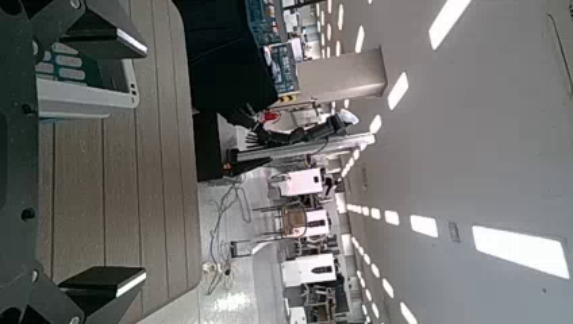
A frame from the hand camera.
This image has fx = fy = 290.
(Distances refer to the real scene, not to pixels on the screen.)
distance from pixel (69, 235) to pixel (435, 34): 3.6 m
sensor-to-pixel (435, 34) distance: 3.1 m
distance pixel (545, 166) to pixel (215, 111): 2.5 m
distance camera to pixel (227, 137): 2.5 m
3D distance between pixel (227, 137) and pixel (273, 150): 0.4 m
